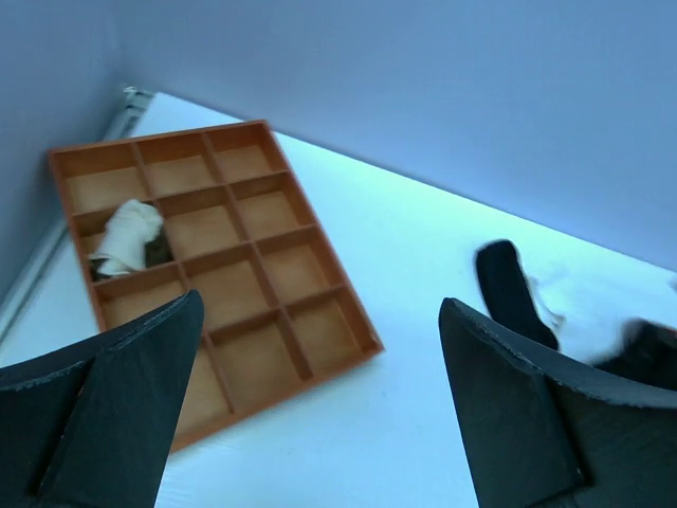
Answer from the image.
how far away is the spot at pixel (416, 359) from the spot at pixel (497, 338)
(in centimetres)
The direct distance between the spot at pixel (497, 338) and the spot at pixel (416, 359) works out to 44 centimetres.
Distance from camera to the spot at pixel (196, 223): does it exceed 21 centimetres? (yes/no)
yes
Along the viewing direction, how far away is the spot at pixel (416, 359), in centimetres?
Seen from the camera, the spot at pixel (416, 359) lies at a depth of 52 centimetres.
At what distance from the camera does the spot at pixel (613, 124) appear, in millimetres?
The distance from the camera to the spot at pixel (613, 124) is 522 millimetres.
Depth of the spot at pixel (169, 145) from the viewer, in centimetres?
The estimated depth of the spot at pixel (169, 145) from the camera is 51 centimetres.
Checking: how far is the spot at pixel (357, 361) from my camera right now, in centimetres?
Measured from the camera, the spot at pixel (357, 361) is 45 centimetres away.
